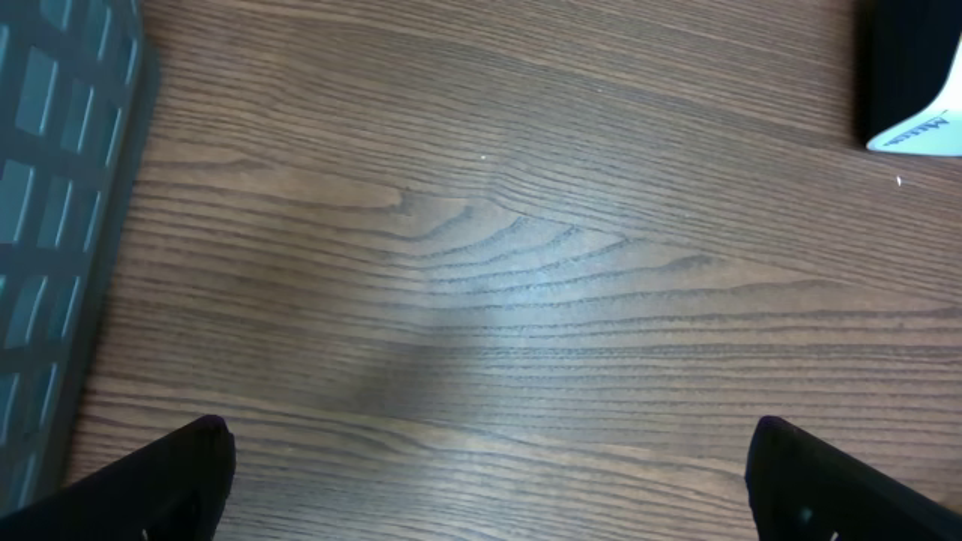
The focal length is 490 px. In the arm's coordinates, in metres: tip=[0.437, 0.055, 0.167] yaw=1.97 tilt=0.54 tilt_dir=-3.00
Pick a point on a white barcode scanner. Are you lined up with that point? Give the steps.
White barcode scanner: pixel (913, 119)
Going straight down, the gripper lands at: (432, 354)
Offset right in the image ≈ 0.263 m
Offset up in the image ≈ 0.132 m
Image right, in the arm's axes = (cos(yaw), sin(yaw)) = (cos(1.97), sin(1.97)) = (-0.389, 0.921)
Image up, in the arm's axes = (-sin(yaw), cos(yaw)) = (-0.921, -0.389)
Move = offset right * image right + offset up * image up = 0.263 * (-0.389, 0.921) + 0.132 * (-0.921, -0.389) = (-0.224, 0.191) m
Target = tip + move = (0.437, 0.055) + (-0.224, 0.191) = (0.213, 0.246) m
Length of the move = sqrt((-0.224)^2 + 0.191^2) = 0.294 m
Lined up (within 0.02 m)? 0.294 >= 0.02, so no
